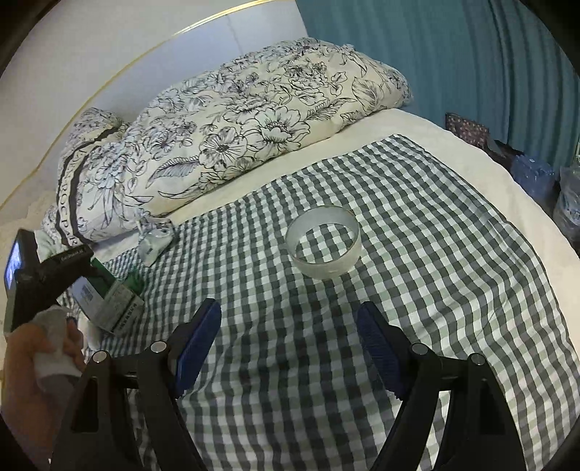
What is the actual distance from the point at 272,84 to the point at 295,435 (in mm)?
603

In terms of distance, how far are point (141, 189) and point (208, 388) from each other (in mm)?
415

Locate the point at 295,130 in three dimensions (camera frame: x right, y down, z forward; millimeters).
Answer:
(12, -231, 419)

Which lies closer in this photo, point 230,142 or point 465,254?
point 465,254

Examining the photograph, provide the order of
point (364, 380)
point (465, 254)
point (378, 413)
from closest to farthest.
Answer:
point (378, 413)
point (364, 380)
point (465, 254)

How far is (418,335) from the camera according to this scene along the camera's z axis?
152mm

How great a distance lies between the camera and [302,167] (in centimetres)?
39.7

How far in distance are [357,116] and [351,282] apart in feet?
1.358

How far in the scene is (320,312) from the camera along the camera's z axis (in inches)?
7.93

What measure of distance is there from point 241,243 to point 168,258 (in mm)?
148

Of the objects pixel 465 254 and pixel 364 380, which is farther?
pixel 465 254

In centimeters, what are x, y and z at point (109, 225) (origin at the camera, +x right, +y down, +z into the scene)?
(-43.8, -4.3, 41.2)

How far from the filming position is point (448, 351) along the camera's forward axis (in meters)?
0.134

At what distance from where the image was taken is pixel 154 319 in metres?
0.261

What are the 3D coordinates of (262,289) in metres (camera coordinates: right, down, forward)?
(-0.030, 0.051, 0.244)

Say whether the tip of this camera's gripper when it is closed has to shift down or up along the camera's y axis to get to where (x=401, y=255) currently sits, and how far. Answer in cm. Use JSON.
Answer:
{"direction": "up", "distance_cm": 2.5}

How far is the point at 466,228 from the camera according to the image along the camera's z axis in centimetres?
19.2

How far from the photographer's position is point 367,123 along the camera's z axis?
443mm

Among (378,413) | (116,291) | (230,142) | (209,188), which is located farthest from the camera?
(209,188)

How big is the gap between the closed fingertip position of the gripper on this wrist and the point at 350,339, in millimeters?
81

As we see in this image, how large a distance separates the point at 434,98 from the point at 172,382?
5.809 ft

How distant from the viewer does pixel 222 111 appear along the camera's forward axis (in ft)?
1.364

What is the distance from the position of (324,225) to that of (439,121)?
5.367 ft

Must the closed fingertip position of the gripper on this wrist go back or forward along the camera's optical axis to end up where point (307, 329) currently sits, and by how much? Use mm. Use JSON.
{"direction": "forward", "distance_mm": 63}

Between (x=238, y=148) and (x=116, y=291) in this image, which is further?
(x=238, y=148)

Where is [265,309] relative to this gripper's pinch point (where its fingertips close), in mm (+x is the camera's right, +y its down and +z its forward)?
(-26, 32, 97)

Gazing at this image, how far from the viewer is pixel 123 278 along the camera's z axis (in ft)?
1.168
